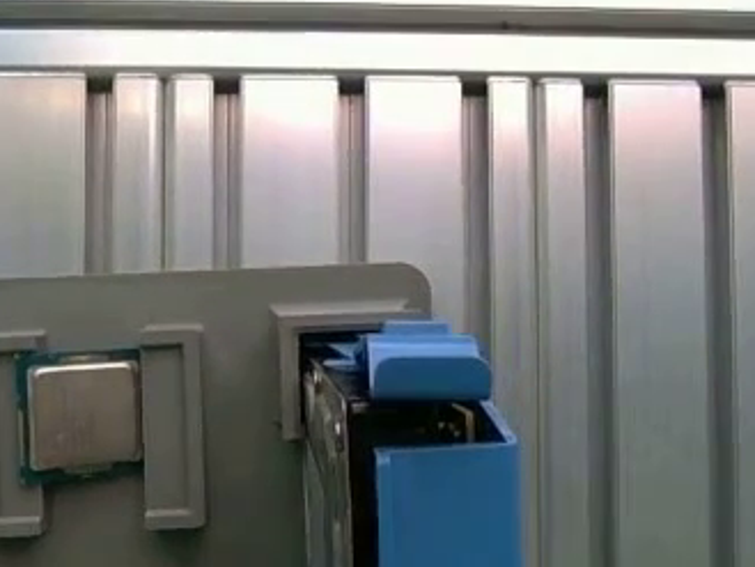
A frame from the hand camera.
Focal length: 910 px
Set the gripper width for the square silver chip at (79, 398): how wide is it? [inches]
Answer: Side to side, the width of the square silver chip at (79, 398) is about 1.2 inches.
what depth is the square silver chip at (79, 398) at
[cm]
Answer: The square silver chip at (79, 398) is at a depth of 25.9 centimeters.
